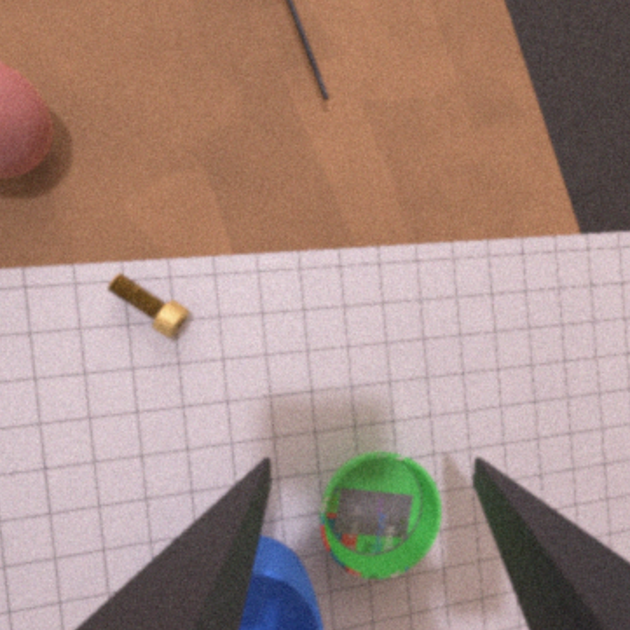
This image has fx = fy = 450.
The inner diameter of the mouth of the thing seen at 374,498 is 54 millimeters.
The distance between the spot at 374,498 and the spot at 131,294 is 146 millimeters.
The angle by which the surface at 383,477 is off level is 0°.
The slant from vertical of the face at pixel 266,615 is 90°.
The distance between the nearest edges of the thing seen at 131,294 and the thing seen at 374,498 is 96 millimeters.
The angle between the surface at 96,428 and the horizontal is 0°.
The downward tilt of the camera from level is 82°.
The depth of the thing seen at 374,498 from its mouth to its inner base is 14 millimeters.
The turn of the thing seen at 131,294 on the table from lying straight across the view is 35°.
